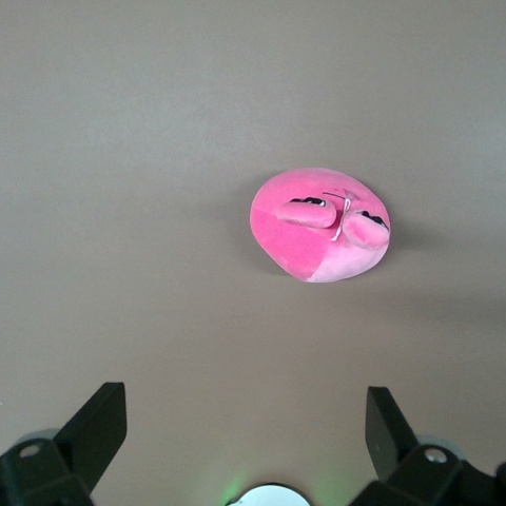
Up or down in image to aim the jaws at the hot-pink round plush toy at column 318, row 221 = up
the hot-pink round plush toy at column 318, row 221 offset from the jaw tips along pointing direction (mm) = 277
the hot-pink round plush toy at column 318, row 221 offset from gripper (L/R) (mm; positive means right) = 60
